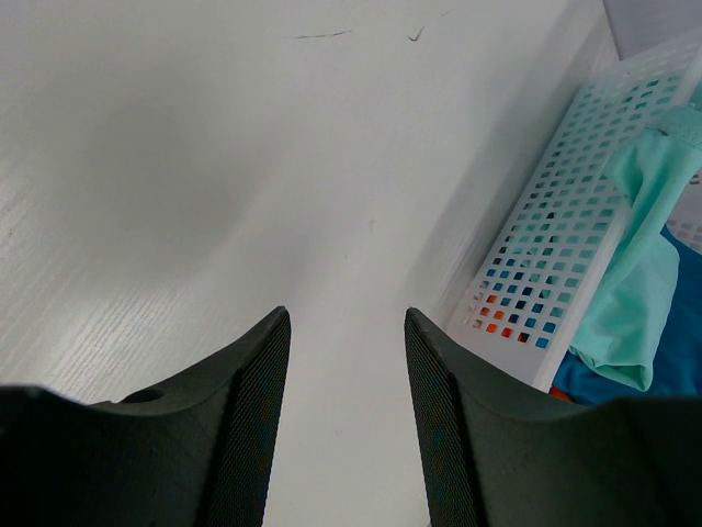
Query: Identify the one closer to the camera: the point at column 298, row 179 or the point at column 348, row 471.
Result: The point at column 298, row 179
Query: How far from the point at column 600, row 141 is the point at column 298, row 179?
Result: 0.227 metres
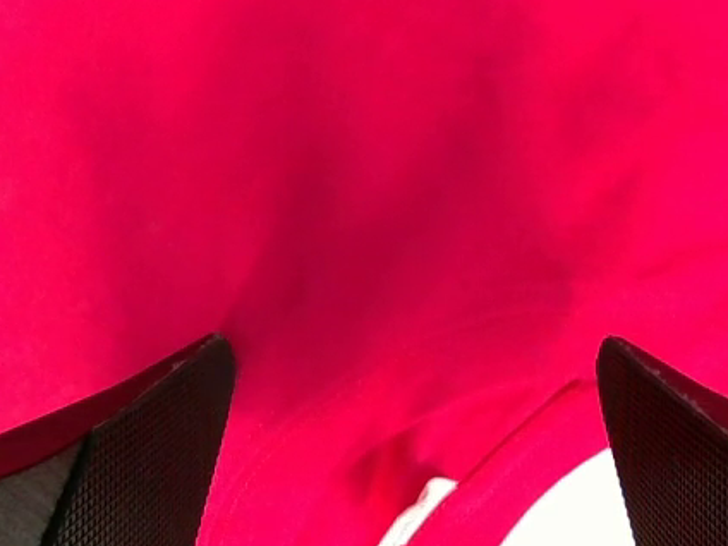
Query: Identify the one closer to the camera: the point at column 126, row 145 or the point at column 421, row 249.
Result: The point at column 126, row 145
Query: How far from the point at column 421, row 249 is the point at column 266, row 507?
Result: 0.076 metres
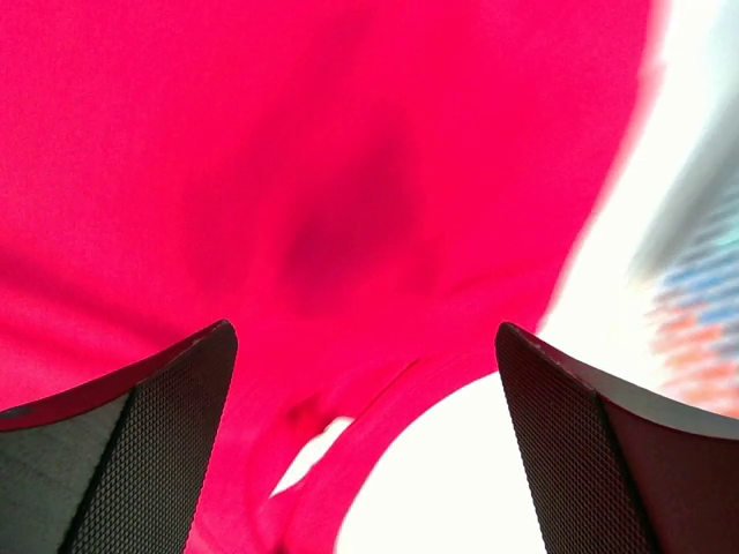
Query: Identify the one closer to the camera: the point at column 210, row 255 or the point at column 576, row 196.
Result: The point at column 210, row 255
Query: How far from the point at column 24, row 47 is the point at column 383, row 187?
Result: 0.125 metres
